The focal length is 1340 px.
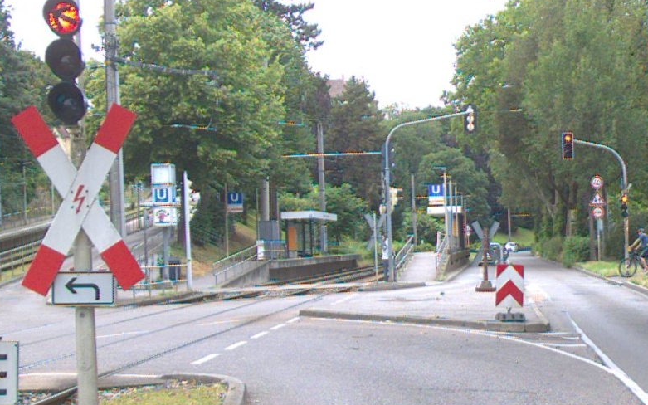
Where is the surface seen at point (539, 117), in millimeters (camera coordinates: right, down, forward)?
(11065, -4224, 68502)

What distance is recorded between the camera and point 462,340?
2071cm

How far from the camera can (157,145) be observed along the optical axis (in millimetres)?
62249

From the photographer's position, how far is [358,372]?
1588cm

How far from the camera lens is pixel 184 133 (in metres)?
62.1

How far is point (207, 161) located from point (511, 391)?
161ft

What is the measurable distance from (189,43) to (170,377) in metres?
46.3

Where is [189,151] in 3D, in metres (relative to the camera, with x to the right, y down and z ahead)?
(-6.10, -2.22, 63.56)

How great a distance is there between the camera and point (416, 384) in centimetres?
1439

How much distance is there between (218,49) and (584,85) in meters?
19.0

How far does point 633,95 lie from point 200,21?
23.1 meters

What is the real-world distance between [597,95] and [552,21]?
12392 millimetres

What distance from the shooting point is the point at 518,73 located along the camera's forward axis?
7792 cm

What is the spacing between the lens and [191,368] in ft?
56.0

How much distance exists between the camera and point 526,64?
255ft

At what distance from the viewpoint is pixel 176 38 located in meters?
61.1

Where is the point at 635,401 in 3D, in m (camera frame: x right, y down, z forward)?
(3.03, 1.85, 12.80)
